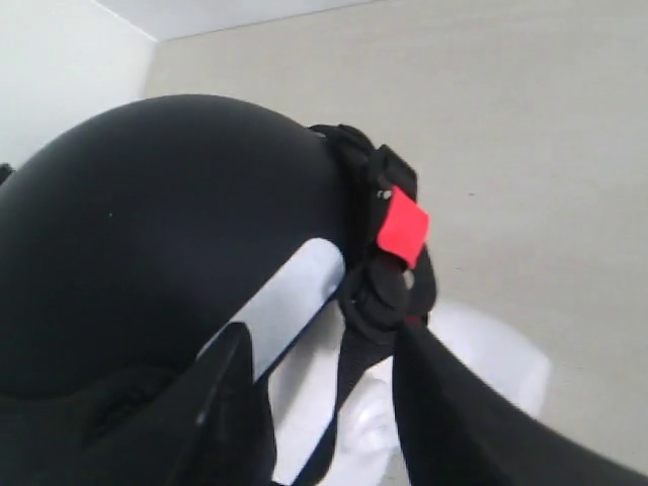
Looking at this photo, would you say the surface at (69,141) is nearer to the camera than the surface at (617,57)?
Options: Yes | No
Yes
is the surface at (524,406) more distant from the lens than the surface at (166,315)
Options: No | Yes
Yes
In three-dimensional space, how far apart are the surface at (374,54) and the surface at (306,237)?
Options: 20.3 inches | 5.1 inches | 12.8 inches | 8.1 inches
20.3 inches
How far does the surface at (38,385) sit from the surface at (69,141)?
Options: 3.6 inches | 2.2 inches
3.6 inches
